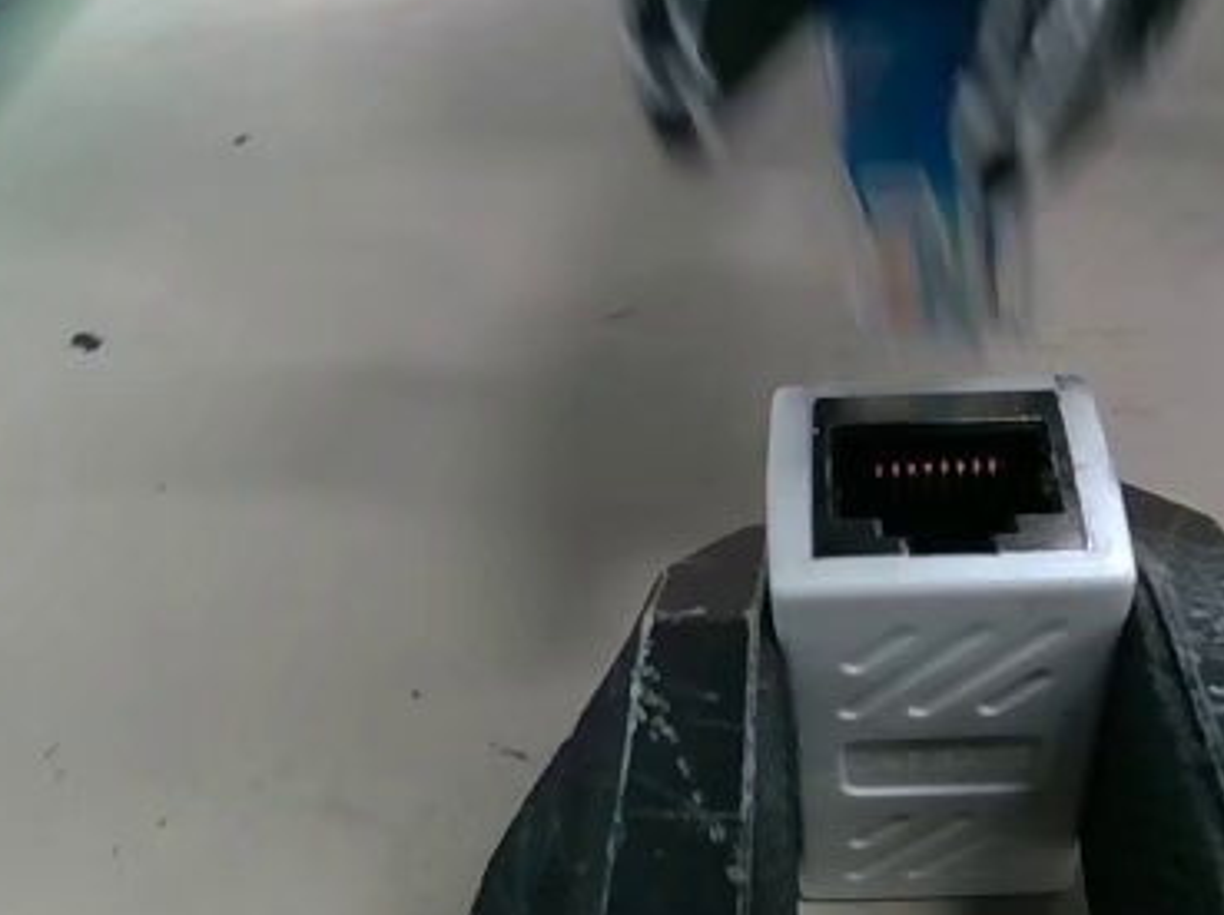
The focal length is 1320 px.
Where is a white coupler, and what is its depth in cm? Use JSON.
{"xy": [943, 631], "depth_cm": 7.6}
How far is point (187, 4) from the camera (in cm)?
18.8
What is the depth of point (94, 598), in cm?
11.2
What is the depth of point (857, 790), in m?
0.086
